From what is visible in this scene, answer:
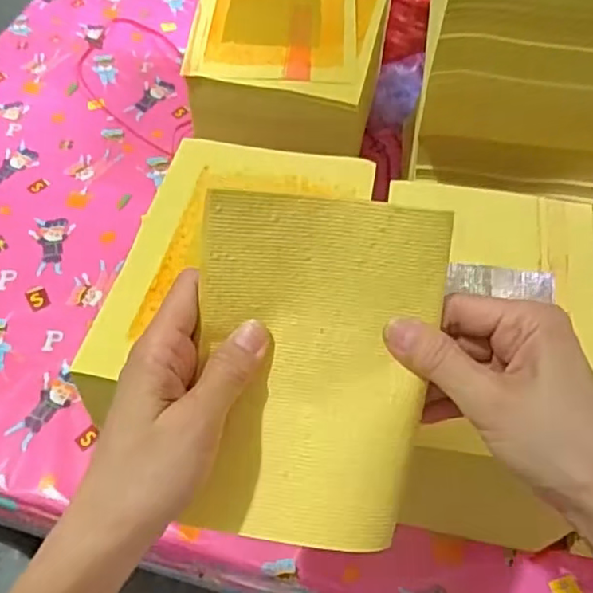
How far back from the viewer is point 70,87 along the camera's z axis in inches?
29.92

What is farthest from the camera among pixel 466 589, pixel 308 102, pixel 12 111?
pixel 12 111

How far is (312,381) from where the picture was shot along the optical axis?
11.37 inches

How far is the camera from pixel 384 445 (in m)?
0.282

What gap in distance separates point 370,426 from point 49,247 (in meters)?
0.451

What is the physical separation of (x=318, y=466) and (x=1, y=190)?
1.771 feet

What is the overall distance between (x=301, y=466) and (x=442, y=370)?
3.15 inches

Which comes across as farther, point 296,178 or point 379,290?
point 296,178

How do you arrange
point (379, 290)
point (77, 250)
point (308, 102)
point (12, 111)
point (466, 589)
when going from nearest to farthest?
point (379, 290)
point (466, 589)
point (308, 102)
point (77, 250)
point (12, 111)

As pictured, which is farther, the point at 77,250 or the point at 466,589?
the point at 77,250

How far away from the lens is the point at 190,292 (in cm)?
27.9

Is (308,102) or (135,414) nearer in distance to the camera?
(135,414)

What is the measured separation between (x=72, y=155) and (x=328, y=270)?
51.2 cm

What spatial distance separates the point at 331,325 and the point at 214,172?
22.8 centimetres

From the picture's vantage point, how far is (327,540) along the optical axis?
27.8 cm

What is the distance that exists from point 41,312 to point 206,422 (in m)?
0.379

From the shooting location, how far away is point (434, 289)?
279 mm

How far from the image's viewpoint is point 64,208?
64.4 centimetres

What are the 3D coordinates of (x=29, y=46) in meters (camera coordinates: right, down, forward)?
(-0.357, -0.333, 0.799)

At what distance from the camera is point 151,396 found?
0.833 ft

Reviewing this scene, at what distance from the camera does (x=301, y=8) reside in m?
0.591

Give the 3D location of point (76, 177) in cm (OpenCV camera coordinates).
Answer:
(-24.7, -13.4, 67.1)

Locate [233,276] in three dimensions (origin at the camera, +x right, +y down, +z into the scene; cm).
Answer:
(-2.9, -0.9, 27.8)
